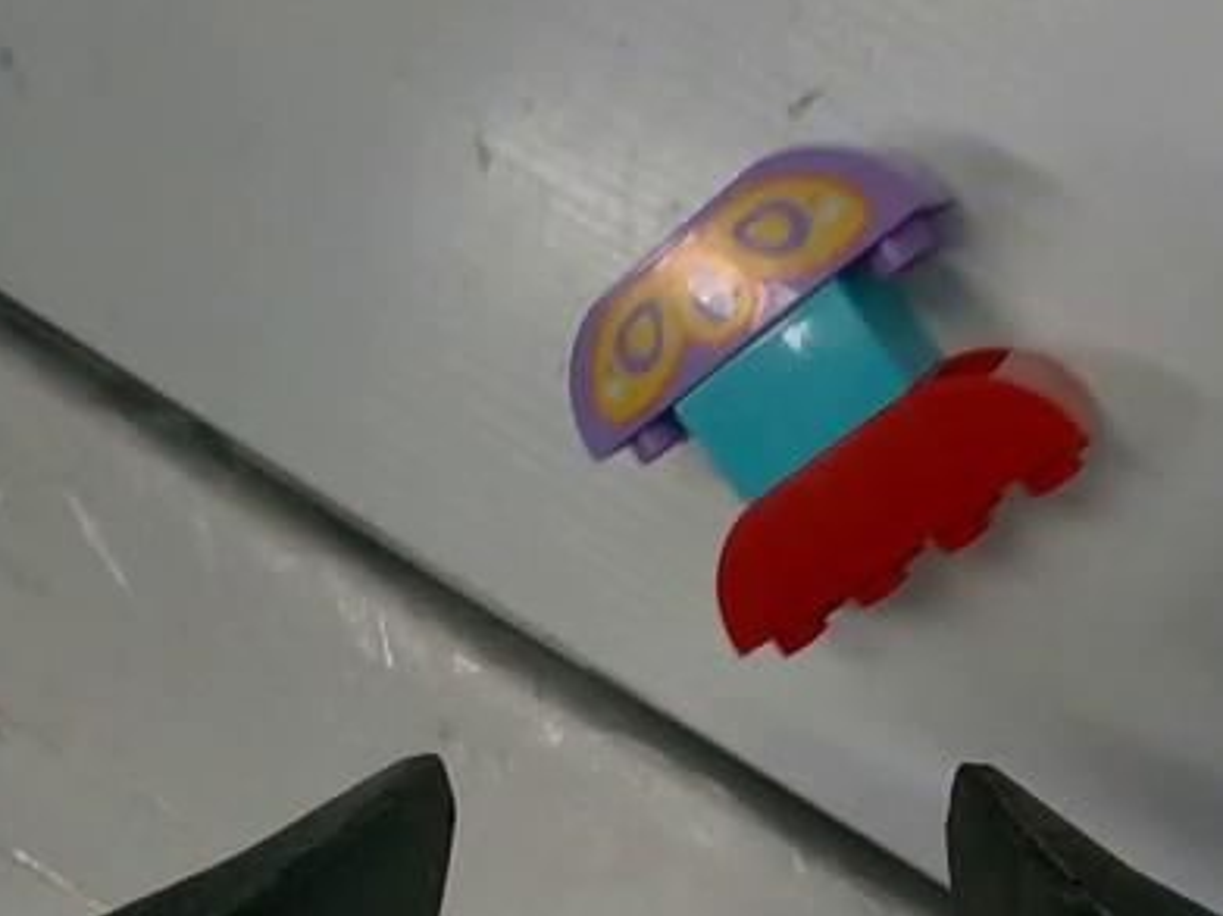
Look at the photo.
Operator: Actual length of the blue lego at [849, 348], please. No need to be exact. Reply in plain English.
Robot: Based on the photo, the length of the blue lego at [849, 348] is estimated at 4 cm.
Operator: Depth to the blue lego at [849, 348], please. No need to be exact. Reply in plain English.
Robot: The distance from the camera to the blue lego at [849, 348] comes out to 18 cm.
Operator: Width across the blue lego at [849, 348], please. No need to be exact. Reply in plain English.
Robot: A grasp on the blue lego at [849, 348] requires a jaw opening of about 2 cm.
